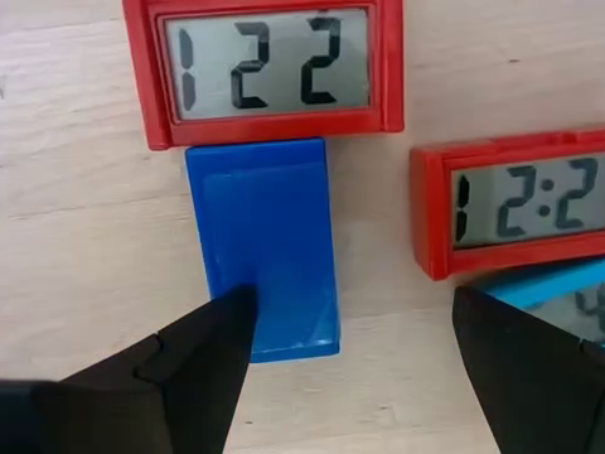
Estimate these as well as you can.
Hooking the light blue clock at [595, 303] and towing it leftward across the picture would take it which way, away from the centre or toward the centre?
Toward the centre
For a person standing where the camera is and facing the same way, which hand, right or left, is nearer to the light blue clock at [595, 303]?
Right
